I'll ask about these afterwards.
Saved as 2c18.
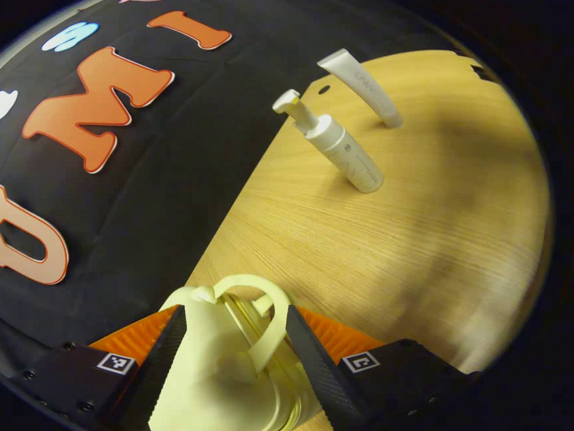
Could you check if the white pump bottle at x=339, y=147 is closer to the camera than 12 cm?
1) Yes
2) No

2) No

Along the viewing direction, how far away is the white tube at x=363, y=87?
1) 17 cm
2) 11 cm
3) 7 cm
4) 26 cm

4) 26 cm

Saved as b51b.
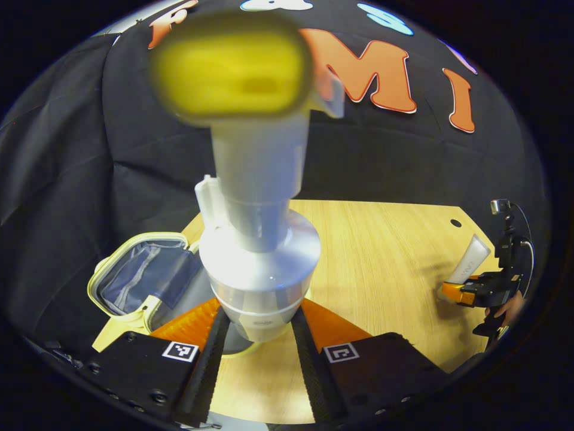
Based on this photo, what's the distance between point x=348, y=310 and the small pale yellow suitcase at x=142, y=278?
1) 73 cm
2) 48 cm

2) 48 cm

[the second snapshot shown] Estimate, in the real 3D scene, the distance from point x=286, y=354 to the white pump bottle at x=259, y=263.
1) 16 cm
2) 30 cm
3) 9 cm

2) 30 cm

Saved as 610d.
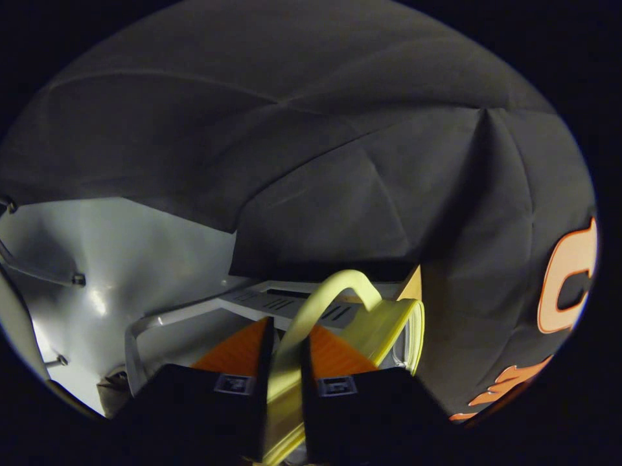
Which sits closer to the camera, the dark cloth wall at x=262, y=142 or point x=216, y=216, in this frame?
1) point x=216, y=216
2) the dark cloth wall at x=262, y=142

2) the dark cloth wall at x=262, y=142

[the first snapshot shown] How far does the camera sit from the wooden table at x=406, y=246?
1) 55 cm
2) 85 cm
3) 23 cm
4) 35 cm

3) 23 cm

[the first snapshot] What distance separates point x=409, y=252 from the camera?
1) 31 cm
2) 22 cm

2) 22 cm

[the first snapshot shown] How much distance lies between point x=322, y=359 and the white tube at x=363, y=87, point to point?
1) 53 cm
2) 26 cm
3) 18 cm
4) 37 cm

4) 37 cm

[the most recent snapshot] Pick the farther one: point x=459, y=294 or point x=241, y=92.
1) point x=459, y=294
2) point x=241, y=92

1) point x=459, y=294

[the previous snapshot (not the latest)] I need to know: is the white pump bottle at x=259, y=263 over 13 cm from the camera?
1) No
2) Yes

1) No

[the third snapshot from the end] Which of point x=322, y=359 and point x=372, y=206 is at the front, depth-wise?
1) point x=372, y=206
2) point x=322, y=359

2) point x=322, y=359

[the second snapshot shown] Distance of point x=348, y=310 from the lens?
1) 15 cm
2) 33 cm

2) 33 cm

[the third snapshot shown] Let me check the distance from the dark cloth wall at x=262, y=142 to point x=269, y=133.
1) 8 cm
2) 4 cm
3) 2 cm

2) 4 cm

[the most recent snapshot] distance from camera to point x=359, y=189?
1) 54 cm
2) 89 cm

1) 54 cm

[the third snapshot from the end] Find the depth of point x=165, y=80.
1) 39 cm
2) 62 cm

1) 39 cm

